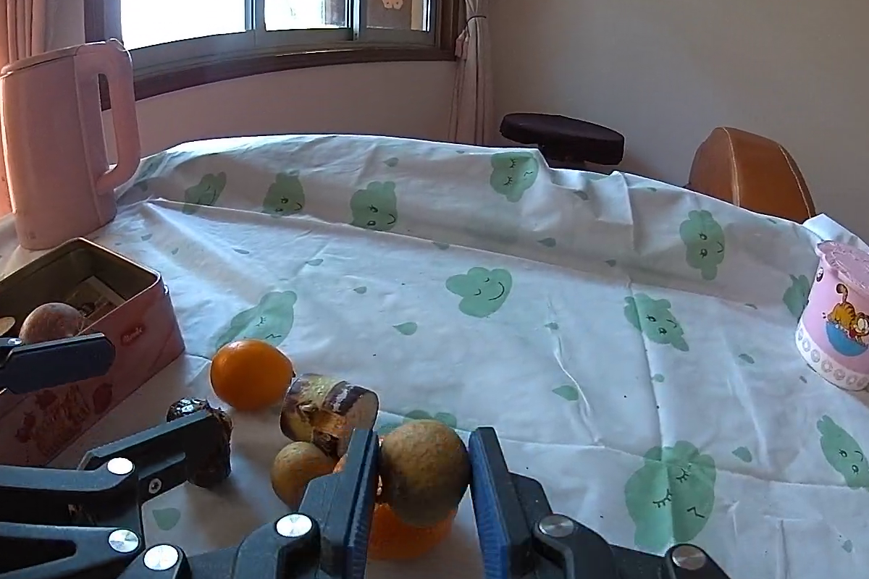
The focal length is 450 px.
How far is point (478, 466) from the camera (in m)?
0.104
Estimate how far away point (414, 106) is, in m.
1.940
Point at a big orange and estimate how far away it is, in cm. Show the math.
Position in the image: (251, 374)
Endpoints: (252, 339), (252, 410)
Span in the image = 410 - 339 = 71 px
Physical span: about 3.3 cm
Distance from the camera = focal length * physical span / span in the image = 450 * 3.3 / 71 = 20.9 cm
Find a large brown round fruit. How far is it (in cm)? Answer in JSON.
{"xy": [423, 468], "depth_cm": 10.8}
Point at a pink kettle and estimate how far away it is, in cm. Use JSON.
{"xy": [61, 181], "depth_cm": 33.7}
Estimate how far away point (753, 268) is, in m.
0.303
